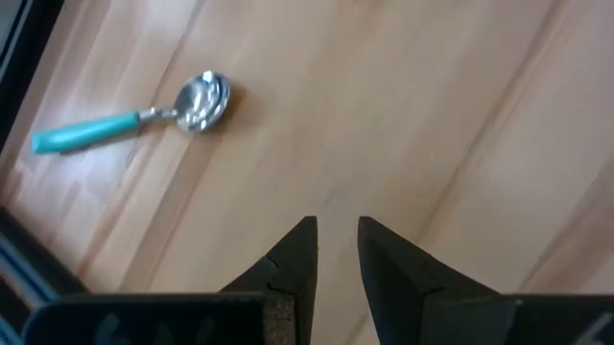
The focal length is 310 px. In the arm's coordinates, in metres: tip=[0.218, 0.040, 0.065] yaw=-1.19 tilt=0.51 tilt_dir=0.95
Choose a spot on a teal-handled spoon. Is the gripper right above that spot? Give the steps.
Teal-handled spoon: pixel (201, 103)
Where the gripper would land: (366, 217)
Gap right in the picture: about -0.105 m
Gap up in the picture: about 0.074 m
Picture right, in the arm's axes = (cos(yaw), sin(yaw)) = (cos(-1.19), sin(-1.19)) = (0.372, -0.928)
Picture up, in the arm's axes = (-sin(yaw), cos(yaw)) = (0.928, 0.372)
Move = gap right * picture right + gap up * picture up = -0.105 * (0.372, -0.928) + 0.074 * (0.928, 0.372) = (0.030, 0.125) m
Goal = tip + move = (0.218, 0.040) + (0.030, 0.125) = (0.248, 0.165) m
Distance to move = sqrt(0.030^2 + 0.125^2) = 0.129 m
Lined up (within 0.02 m)? 0.129 >= 0.02, so no
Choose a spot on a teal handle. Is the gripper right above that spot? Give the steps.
Teal handle: pixel (62, 139)
Where the gripper would land: (366, 217)
Gap right in the picture: about -0.244 m
Gap up in the picture: about 0.060 m
Picture right, in the arm's axes = (cos(yaw), sin(yaw)) = (cos(-1.19), sin(-1.19)) = (0.372, -0.928)
Picture up, in the arm's axes = (-sin(yaw), cos(yaw)) = (0.928, 0.372)
Move = gap right * picture right + gap up * picture up = -0.244 * (0.372, -0.928) + 0.060 * (0.928, 0.372) = (-0.035, 0.249) m
Goal = tip + move = (0.218, 0.040) + (-0.035, 0.249) = (0.183, 0.289) m
Distance to move = sqrt((-0.035)^2 + 0.249^2) = 0.251 m
Lined up (within 0.02 m)? 0.251 >= 0.02, so no
